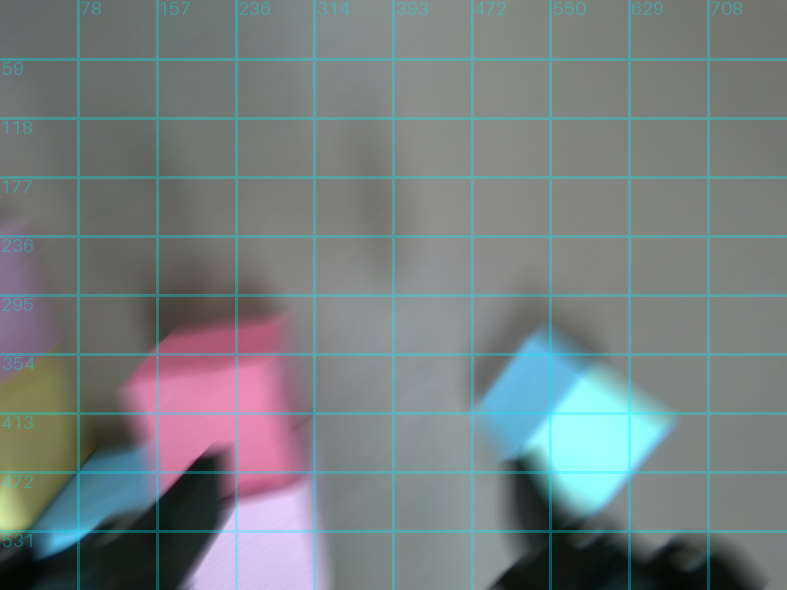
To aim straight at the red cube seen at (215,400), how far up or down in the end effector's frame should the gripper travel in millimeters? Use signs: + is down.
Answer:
-18
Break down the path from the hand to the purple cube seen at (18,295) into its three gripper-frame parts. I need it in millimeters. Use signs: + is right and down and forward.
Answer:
(-162, -60, +56)
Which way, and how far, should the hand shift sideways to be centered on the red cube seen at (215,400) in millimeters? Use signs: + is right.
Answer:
-65
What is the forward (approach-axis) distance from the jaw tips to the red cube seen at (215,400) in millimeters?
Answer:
34
